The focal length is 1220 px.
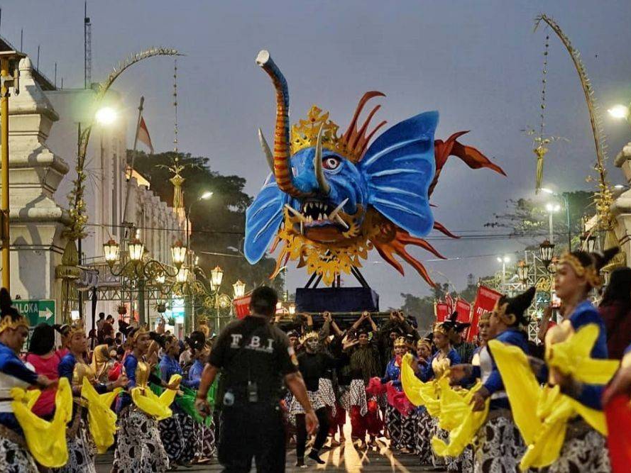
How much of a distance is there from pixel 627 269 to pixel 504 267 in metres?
61.2

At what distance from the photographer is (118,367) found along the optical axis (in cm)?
1664

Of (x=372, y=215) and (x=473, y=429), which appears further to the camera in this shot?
(x=372, y=215)

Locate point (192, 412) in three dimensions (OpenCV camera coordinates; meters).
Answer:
(-1.83, 2.62, 18.11)

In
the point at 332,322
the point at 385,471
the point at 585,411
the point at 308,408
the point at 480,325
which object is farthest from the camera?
the point at 332,322

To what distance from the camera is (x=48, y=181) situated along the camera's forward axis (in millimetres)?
18564

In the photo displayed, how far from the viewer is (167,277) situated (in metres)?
34.9

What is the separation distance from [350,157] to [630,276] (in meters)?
14.2

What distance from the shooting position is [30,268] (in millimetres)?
17719

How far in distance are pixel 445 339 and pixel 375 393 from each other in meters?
5.66

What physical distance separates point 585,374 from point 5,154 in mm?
11629

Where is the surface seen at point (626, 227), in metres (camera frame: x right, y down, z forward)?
(4.39, -0.13, 17.25)

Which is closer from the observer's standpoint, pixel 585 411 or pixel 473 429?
pixel 585 411

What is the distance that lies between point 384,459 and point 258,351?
9.57m

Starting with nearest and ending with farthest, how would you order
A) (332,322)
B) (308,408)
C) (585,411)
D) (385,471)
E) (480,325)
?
1. (585,411)
2. (308,408)
3. (480,325)
4. (385,471)
5. (332,322)

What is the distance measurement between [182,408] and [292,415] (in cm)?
199

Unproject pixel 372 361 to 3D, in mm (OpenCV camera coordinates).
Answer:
(994, 2187, 21325)

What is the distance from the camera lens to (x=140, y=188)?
59.4 meters

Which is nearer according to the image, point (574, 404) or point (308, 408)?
point (574, 404)

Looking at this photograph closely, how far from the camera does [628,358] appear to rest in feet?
20.7

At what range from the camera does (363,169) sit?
23137 mm

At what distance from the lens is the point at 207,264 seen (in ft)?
262

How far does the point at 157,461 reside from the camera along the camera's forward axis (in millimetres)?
14995
